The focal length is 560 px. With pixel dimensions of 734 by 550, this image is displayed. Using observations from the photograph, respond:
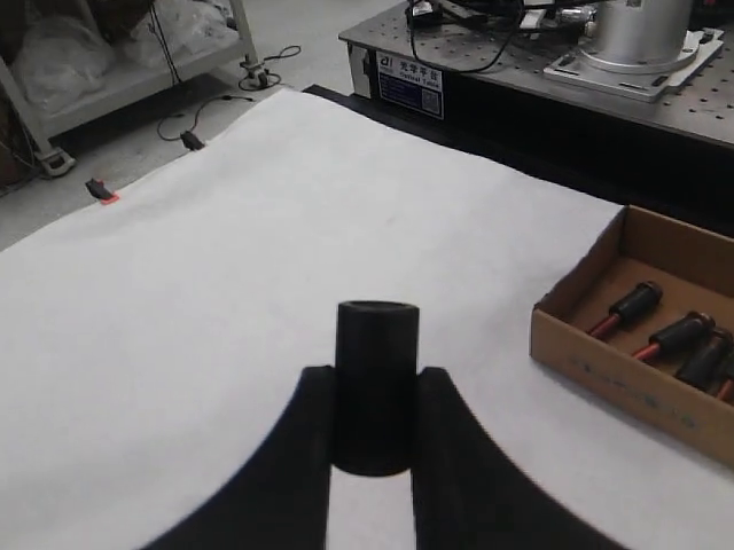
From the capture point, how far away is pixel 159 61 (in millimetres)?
2201

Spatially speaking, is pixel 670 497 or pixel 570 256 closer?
pixel 670 497

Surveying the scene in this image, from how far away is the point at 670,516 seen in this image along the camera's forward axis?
1.018ft

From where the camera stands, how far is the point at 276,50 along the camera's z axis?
2.575 m

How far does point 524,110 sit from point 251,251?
0.334 meters

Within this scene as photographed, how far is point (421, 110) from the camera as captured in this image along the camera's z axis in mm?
745

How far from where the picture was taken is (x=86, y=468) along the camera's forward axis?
39.2 centimetres

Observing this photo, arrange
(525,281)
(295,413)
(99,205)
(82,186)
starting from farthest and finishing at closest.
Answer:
(82,186) → (99,205) → (525,281) → (295,413)

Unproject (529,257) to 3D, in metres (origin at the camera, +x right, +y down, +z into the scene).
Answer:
(0.135, 0.006, 0.483)

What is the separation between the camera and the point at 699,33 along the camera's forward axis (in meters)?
0.607

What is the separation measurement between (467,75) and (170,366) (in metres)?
0.452

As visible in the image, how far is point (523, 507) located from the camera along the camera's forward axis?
7.4cm

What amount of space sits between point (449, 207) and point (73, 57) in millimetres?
2029

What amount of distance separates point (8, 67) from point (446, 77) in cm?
197.2

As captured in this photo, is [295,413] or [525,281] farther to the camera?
[525,281]

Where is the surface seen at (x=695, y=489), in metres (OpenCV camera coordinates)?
(0.184, 0.136, 0.320)

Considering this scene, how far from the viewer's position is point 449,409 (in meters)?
0.106

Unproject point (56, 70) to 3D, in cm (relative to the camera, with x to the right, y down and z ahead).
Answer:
(-112.7, -64.3, 201.3)

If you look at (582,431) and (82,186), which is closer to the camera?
(582,431)

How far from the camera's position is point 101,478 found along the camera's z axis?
0.384 m

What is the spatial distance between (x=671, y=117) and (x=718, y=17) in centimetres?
23.2

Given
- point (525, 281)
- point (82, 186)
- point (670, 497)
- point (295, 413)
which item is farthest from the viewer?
point (82, 186)

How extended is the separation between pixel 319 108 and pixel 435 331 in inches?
15.56
